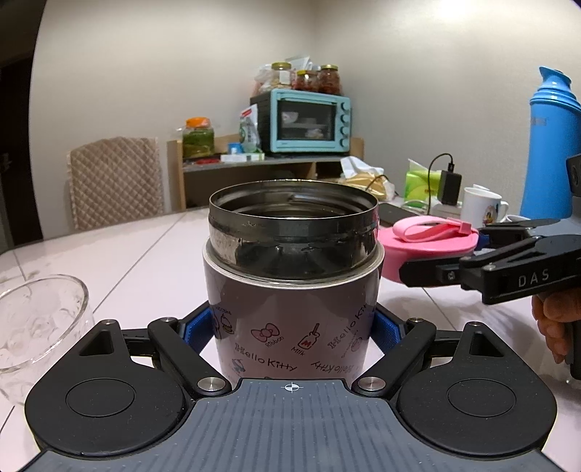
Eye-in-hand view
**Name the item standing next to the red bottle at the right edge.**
The bottle is blue, not red; a white mug.

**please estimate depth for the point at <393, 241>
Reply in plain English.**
It's roughly 18.1 centimeters from the lens.

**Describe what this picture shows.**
A black gripper is at a pale pink printed container with a steel neck on a white table, while a hand-held gripper on the right holds a pink lid-like piece and a kitchen area is visible behind.

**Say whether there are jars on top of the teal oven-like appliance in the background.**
Yes, there are jars on top of it.

